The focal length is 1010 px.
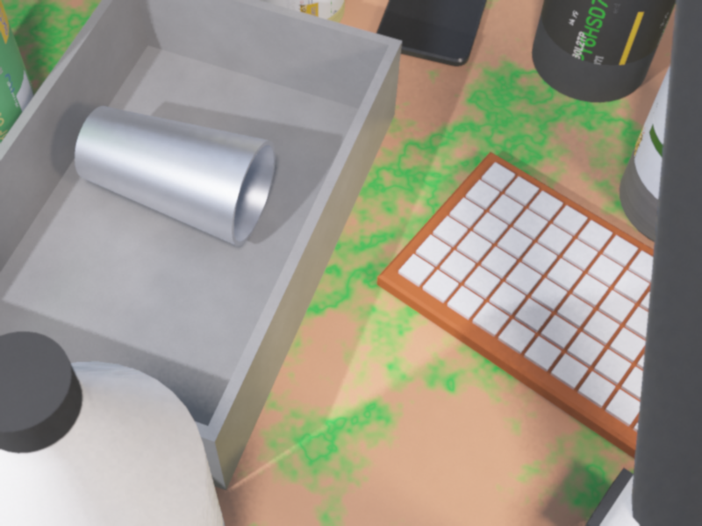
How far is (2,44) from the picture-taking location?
1.926ft

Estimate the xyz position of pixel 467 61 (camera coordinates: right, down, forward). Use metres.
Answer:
(0.087, -0.151, 0.754)

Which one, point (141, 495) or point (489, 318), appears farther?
point (489, 318)

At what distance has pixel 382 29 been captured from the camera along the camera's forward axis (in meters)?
0.761

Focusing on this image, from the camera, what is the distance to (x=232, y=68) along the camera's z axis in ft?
2.427

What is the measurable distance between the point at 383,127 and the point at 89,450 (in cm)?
44.6

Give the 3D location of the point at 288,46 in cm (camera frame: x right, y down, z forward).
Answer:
(-4.4, -15.0, 69.8)

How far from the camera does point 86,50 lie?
26.11 inches

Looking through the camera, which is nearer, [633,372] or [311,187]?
[633,372]

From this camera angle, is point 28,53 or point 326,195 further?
point 28,53

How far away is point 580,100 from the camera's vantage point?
0.739 m

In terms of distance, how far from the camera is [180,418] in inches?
13.49

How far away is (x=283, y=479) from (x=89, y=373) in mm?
284

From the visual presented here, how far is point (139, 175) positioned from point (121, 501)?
35.0 cm

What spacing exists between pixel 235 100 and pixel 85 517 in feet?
1.539

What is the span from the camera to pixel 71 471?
0.954 ft

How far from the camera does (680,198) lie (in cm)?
22.3
